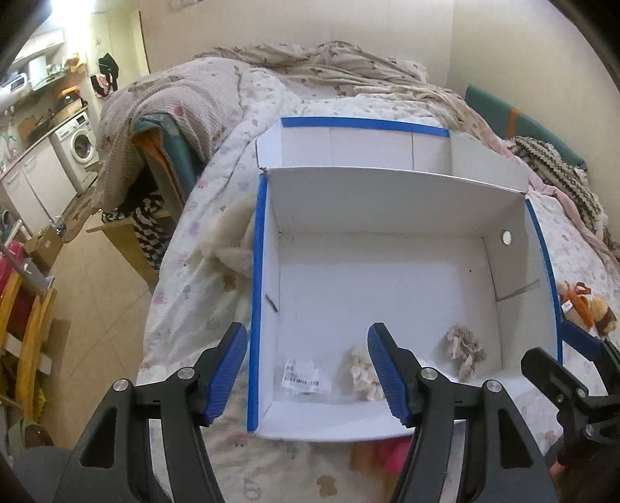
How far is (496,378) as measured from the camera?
22.6cm

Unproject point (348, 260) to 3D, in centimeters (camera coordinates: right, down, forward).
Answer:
(5.3, -0.4, 30.8)

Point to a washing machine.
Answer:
(81, 144)

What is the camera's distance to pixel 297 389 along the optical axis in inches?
9.46

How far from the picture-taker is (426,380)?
6.7cm

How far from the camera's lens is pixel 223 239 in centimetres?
30.8

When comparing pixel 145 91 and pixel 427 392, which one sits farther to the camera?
pixel 145 91

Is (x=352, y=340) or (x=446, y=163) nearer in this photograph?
(x=352, y=340)

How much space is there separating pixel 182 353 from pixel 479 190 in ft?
1.376

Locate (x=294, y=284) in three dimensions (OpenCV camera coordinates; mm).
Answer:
(-16, 26, 298)

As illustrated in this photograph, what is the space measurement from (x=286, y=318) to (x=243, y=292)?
0.266ft

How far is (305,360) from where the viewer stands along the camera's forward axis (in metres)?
0.255

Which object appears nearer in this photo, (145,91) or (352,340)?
(352,340)

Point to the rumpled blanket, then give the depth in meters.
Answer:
(171, 105), 0.338 meters

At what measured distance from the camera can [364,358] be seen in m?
0.252

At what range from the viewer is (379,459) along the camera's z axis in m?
0.182

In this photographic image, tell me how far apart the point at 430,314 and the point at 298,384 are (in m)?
0.186

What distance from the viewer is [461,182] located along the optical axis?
0.211 m

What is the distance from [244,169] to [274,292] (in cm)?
35.6
